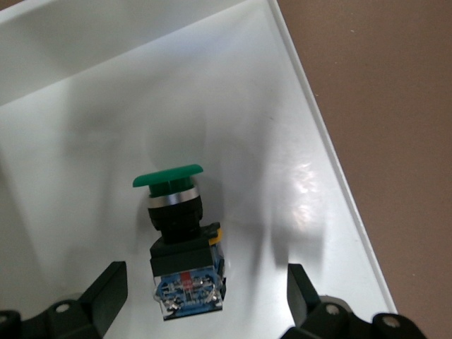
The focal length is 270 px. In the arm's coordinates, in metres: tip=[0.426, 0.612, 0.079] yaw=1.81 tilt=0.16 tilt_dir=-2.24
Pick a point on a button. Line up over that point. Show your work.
Button: at (179, 236)
Going straight down, the gripper lands at: (209, 270)
Error right in the image ≈ -0.013 m
Error up in the image ≈ 0.024 m
Image right, in the arm's axes = (cos(yaw), sin(yaw)) = (cos(1.81), sin(1.81)) = (-0.237, 0.972)
Image up, in the arm's axes = (-sin(yaw), cos(yaw)) = (-0.972, -0.237)
Move = error right * image right + error up * image up = -0.013 * (-0.237, 0.972) + 0.024 * (-0.972, -0.237) = (-0.020, -0.018) m
Goal = tip + move = (0.426, 0.612) + (-0.020, -0.018) = (0.406, 0.594) m
Distance to move = sqrt((-0.020)^2 + (-0.018)^2) = 0.027 m
Lined up to begin with (within 0.02 m)? 0.027 >= 0.02, so no
